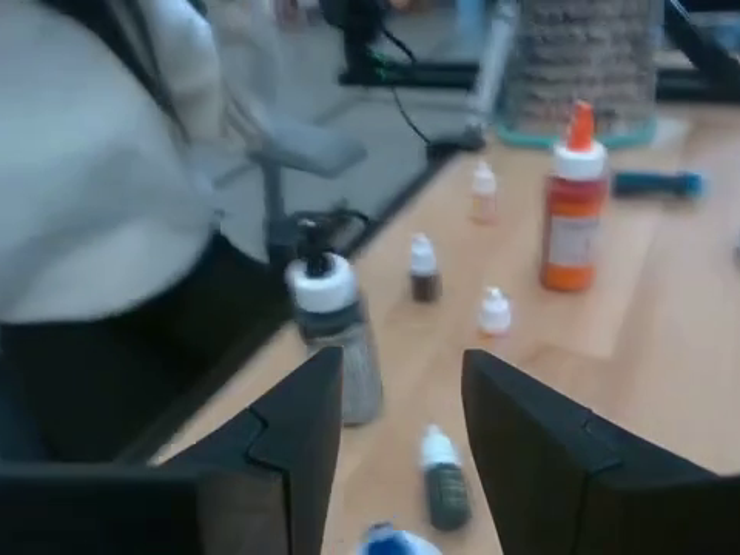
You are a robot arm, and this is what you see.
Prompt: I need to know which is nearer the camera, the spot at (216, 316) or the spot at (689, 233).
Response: the spot at (689, 233)

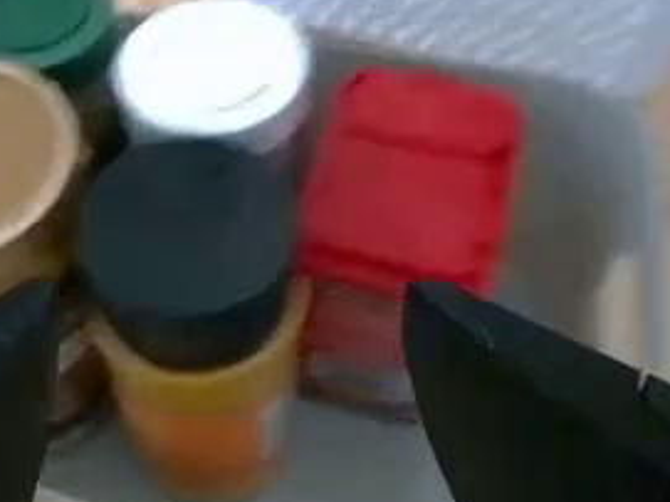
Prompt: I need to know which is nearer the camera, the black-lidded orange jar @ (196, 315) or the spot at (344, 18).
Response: the black-lidded orange jar @ (196, 315)

